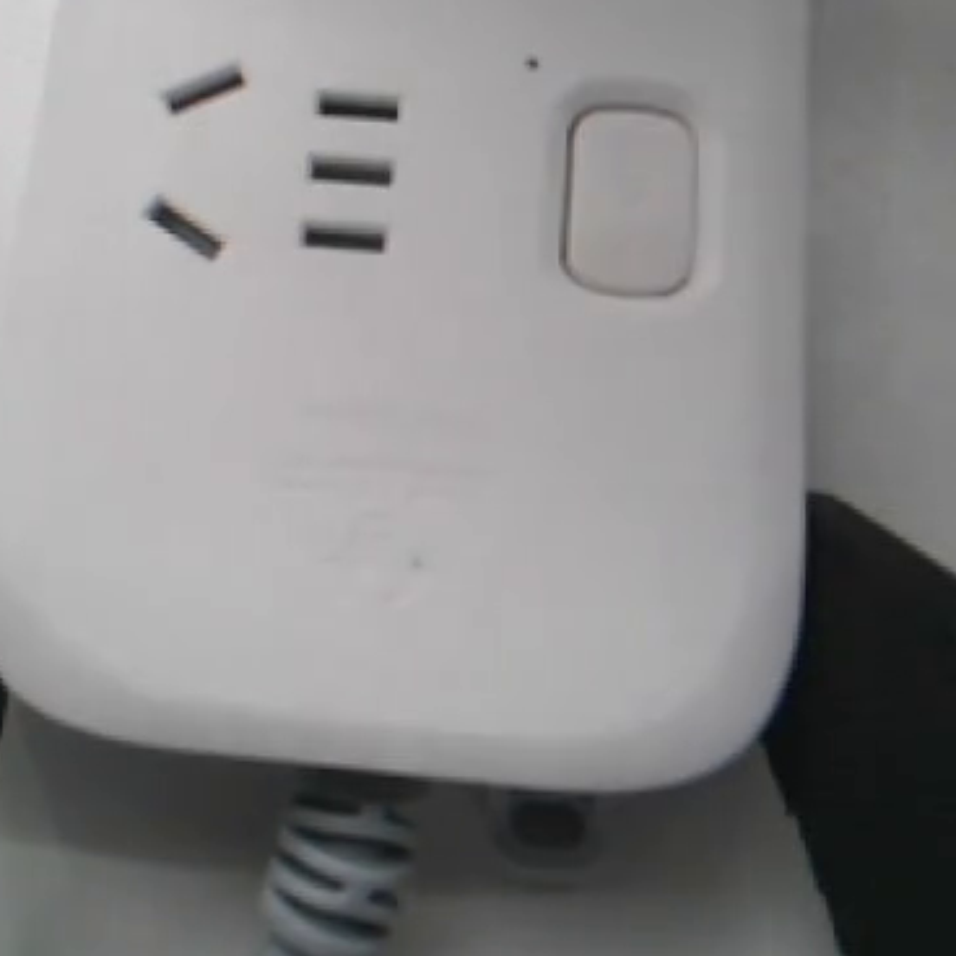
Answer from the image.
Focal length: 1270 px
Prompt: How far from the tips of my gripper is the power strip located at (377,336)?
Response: 3.0 centimetres

